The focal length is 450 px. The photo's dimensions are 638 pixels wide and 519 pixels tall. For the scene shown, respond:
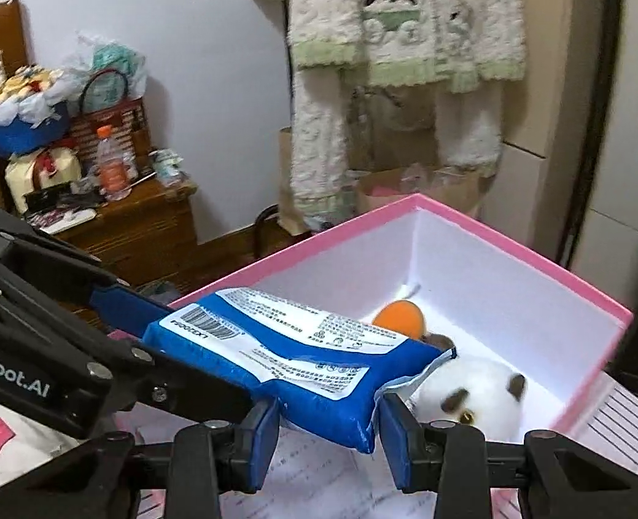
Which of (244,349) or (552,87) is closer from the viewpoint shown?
(244,349)

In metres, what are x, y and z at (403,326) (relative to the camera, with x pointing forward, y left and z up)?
(0.359, -0.068, -0.053)

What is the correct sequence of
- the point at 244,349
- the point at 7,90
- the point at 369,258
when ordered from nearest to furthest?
the point at 244,349
the point at 369,258
the point at 7,90

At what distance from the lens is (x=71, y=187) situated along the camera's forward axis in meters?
0.964

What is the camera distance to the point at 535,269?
0.308 metres

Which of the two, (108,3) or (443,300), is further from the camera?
(108,3)

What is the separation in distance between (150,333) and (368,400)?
10.1 cm

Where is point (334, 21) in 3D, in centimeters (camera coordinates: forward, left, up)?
(73.8, -2.7, 42.5)

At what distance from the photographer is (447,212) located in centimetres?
36.2

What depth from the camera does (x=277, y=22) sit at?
1.337 m

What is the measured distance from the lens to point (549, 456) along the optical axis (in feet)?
0.248

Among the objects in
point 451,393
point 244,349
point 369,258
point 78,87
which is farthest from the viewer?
point 78,87

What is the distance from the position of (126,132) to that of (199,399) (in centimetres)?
101.1

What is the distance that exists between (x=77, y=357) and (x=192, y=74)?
4.447ft

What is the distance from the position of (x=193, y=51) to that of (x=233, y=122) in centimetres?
27.8

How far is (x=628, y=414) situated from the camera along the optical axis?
308mm

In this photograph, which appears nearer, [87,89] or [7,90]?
[7,90]

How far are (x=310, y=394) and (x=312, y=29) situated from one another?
0.764 m

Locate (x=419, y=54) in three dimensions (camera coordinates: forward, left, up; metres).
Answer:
(0.831, -0.195, 0.411)

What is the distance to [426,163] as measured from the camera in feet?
4.148

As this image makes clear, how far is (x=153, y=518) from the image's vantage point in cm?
25.5

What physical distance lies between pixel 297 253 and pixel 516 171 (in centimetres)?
103.7

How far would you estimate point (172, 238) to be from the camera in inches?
41.68
